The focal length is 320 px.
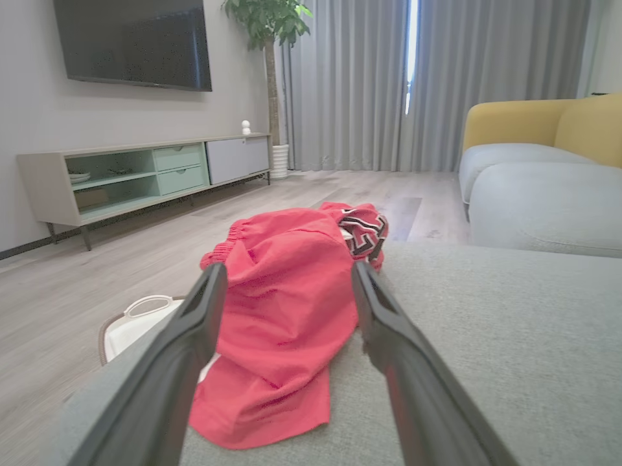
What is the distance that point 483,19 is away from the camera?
3.080m

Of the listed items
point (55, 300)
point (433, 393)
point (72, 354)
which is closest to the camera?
point (433, 393)

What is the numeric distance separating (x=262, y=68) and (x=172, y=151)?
1.930 meters

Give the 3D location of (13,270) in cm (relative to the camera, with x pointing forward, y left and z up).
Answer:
(136.7, 141.6, -17.5)

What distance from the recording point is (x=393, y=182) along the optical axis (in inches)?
122.05

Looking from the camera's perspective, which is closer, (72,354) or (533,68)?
(72,354)

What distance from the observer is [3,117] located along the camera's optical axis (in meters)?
1.410

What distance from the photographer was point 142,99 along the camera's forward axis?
2.114m

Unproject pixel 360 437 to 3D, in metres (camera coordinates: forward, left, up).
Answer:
(0.201, -0.032, -0.133)

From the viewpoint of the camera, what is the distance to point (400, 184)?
2963 mm

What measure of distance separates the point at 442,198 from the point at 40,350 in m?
2.440

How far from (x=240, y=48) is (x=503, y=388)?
3508mm

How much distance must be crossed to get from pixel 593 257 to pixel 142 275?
141.1cm

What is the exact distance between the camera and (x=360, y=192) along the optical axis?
2.699 meters

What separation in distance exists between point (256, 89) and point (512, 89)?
251.3 centimetres

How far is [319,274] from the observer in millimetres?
263

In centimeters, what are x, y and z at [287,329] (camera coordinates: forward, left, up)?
(25.2, 1.9, -7.8)

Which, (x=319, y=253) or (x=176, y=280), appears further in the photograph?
(x=176, y=280)

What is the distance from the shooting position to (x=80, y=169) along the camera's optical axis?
1711mm

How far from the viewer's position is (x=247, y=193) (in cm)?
280.9

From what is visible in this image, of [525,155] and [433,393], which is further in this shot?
[525,155]

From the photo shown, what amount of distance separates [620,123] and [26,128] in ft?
9.502

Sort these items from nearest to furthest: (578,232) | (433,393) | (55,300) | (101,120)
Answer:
(433,393) → (578,232) → (55,300) → (101,120)
